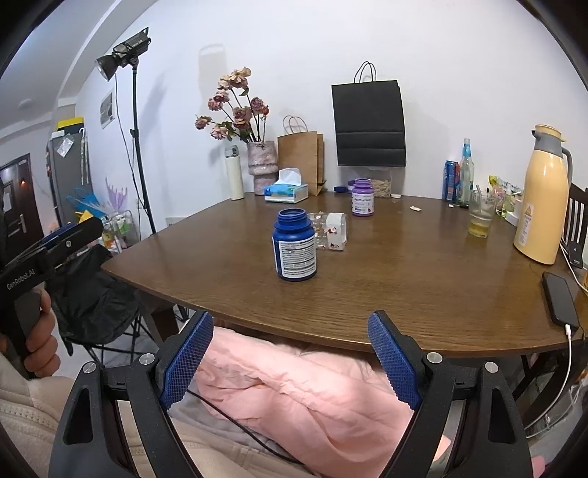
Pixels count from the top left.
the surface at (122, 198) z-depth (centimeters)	164
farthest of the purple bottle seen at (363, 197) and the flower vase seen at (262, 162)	flower vase
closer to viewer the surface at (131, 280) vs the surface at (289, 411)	surface at (289, 411)
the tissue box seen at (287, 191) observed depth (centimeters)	77
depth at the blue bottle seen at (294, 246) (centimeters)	31
